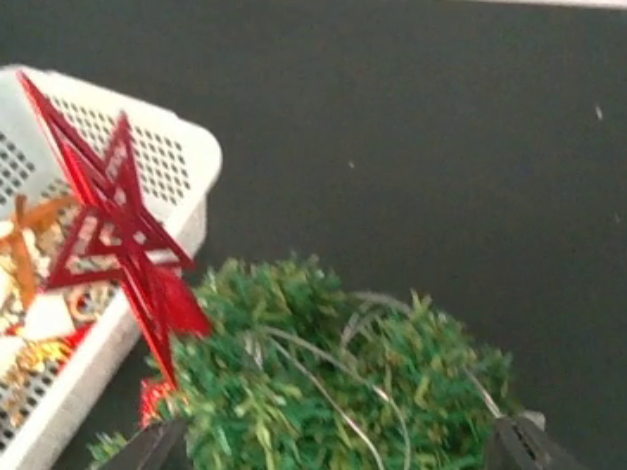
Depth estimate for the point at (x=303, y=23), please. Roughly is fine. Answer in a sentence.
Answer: Its depth is about 725mm.
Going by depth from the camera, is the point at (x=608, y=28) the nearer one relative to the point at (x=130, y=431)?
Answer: No
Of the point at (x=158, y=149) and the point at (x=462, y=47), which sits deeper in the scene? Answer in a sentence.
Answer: The more distant is the point at (x=462, y=47).
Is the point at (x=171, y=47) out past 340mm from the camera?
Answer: Yes
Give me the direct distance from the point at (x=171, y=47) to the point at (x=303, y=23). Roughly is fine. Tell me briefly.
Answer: Roughly 147mm.
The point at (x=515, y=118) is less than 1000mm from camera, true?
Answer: Yes
